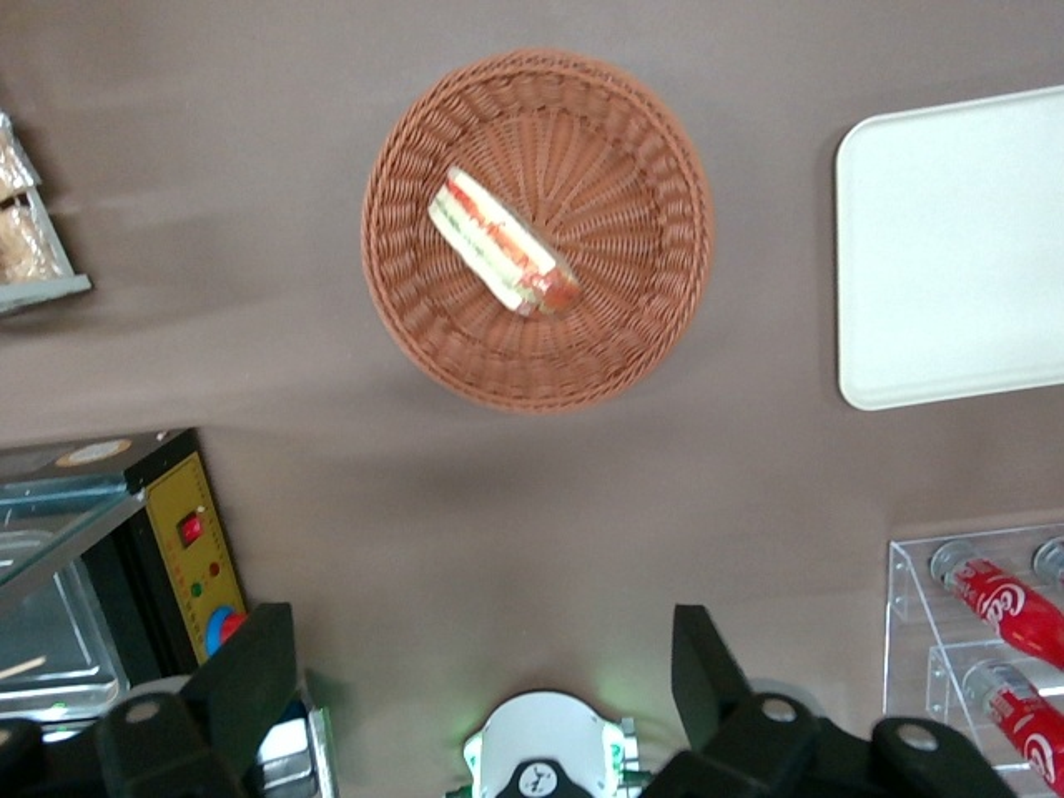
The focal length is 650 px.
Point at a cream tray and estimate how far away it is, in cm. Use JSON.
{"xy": [955, 250], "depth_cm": 58.6}
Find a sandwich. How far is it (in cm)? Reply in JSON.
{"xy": [502, 245], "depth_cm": 49.1}
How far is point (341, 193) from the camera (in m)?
0.58
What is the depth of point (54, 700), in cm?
61.7
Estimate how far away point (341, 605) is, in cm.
70.9
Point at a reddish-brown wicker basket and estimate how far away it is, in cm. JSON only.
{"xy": [649, 183], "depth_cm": 55.6}
